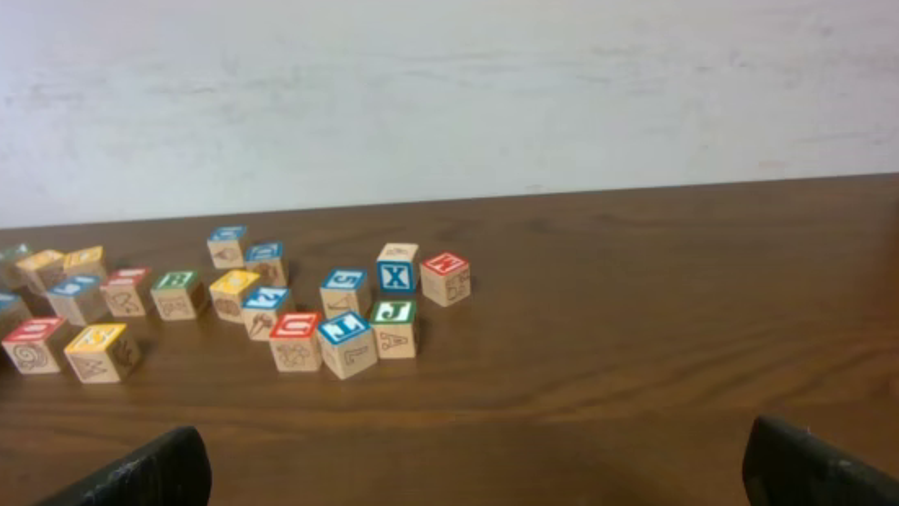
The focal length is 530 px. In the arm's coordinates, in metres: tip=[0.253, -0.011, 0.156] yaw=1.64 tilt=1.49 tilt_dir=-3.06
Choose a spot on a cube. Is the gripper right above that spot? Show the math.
Cube: pixel (103, 355)
Where the gripper would land: below the image
Error right in the image ≈ -0.259 m
Error up in the image ≈ 0.219 m
Image right, in the arm's axes = (cos(yaw), sin(yaw)) = (cos(1.64), sin(1.64)) = (-0.069, 0.998)
Image up, in the arm's axes = (-sin(yaw), cos(yaw)) = (-0.998, -0.069)
Move = error right × image right + error up × image up = -0.259 × (-0.069, 0.998) + 0.219 × (-0.998, -0.069) = (-0.201, -0.274) m
New position = tip + move = (0.253, -0.011) + (-0.201, -0.274) = (0.052, -0.285) m
Length of the move = √((-0.201)² + (-0.274)²) = 0.340 m
Lined up (within 0.02 m)? 0.340 ≥ 0.02, so no
